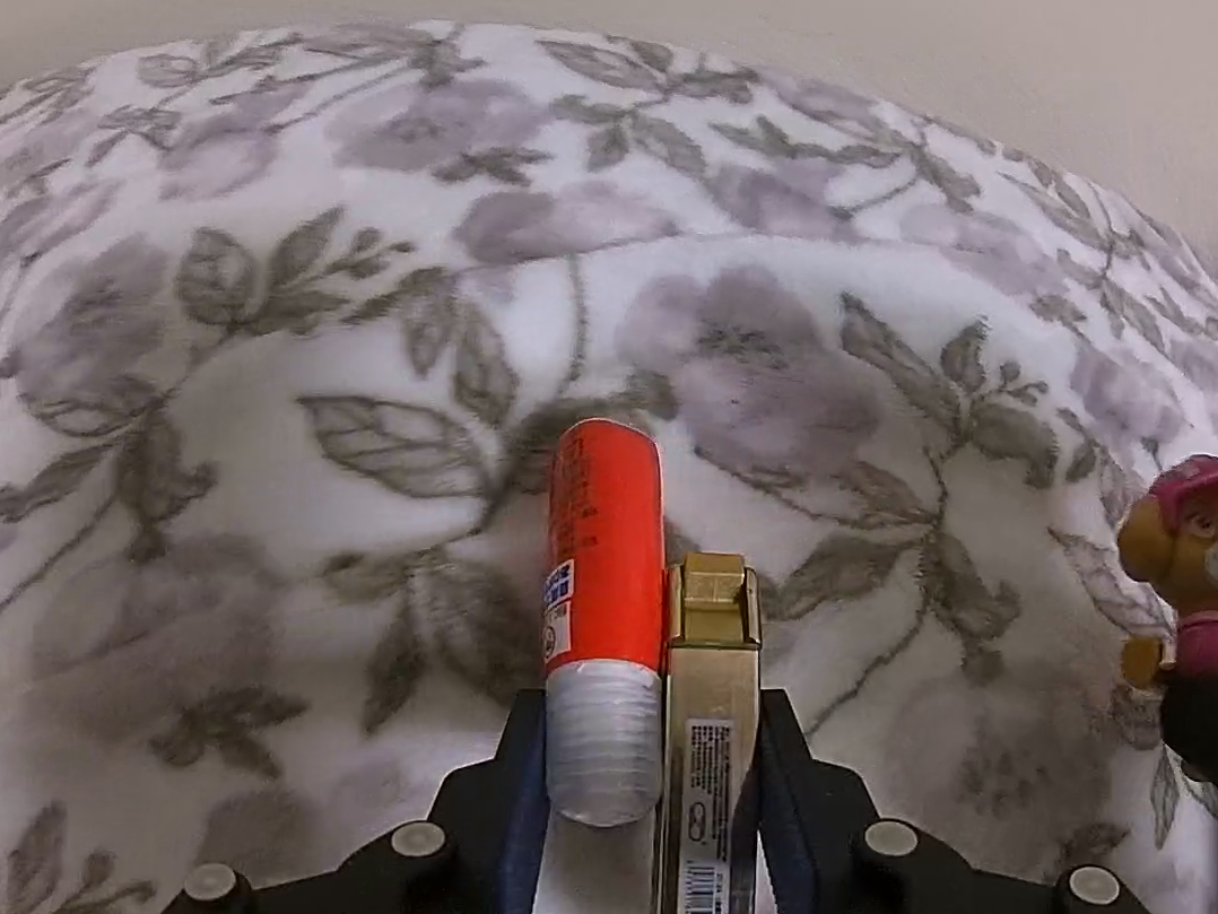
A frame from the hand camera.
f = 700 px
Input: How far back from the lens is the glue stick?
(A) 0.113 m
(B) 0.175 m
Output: (A)
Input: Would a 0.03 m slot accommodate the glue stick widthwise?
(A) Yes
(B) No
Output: (A)
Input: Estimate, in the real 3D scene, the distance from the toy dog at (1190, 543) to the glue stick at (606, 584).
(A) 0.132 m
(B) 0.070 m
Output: (A)
